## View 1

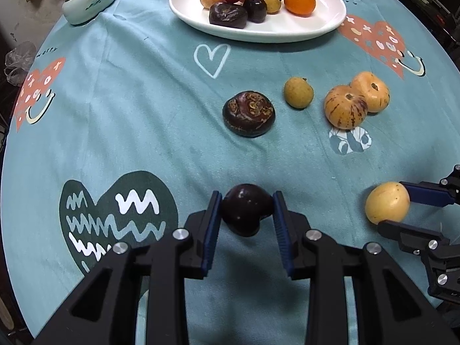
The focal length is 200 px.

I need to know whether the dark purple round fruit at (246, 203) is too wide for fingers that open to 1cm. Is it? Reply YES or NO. YES
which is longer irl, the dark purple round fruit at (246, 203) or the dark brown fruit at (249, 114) dark brown fruit
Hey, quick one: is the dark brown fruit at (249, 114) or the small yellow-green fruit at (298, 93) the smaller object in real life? small yellow-green fruit
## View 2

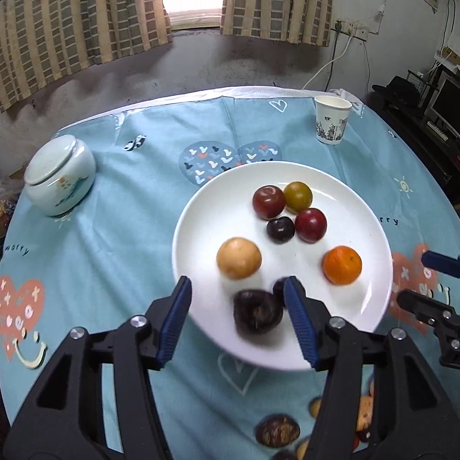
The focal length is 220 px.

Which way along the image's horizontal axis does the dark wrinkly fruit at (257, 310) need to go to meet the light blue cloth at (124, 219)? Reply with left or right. left
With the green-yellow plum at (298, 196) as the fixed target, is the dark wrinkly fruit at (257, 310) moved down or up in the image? up
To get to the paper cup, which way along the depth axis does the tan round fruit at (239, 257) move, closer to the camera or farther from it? farther
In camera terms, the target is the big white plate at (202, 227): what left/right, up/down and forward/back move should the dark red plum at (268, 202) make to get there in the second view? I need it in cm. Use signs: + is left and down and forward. [7.5, 2.8, 0.6]
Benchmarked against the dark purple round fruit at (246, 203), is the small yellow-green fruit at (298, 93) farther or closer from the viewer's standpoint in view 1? farther
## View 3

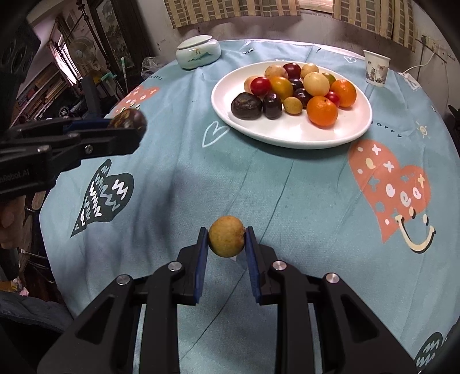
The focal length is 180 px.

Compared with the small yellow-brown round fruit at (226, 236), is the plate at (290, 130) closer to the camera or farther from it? farther
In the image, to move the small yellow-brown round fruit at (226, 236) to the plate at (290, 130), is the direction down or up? up
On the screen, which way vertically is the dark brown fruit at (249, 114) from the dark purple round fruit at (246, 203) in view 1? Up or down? up
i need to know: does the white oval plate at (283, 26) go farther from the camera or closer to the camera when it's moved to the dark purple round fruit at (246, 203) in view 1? closer
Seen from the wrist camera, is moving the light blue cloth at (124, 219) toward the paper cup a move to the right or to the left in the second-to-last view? right
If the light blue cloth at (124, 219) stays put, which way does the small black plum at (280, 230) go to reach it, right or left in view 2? left
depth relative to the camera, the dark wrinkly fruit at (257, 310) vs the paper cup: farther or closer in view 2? closer
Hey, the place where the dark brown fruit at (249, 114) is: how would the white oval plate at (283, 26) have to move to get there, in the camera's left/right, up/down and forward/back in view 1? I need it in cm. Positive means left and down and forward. [4.6, 12.7, -6.5]
